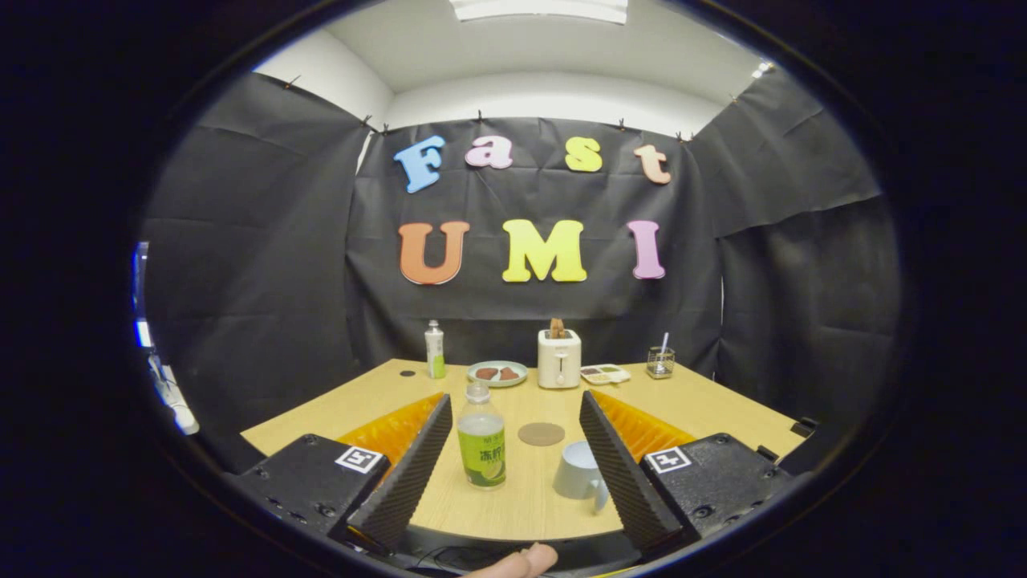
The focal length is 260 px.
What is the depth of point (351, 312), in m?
0.919
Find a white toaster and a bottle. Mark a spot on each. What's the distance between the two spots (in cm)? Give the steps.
White toaster: pixel (558, 350), depth ~ 69.9 cm
Bottle: pixel (479, 422), depth ~ 26.2 cm
Difference in the image plane ~ 15.2 cm
Depth difference = 69.9 - 26.2 = 43.7 cm
Total distance = sqrt(difference in the image plane**2 + depth difference**2) = sqrt(15.2**2 + 43.7**2) = 46.3 cm
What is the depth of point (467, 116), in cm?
107.0
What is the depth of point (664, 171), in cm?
105.1
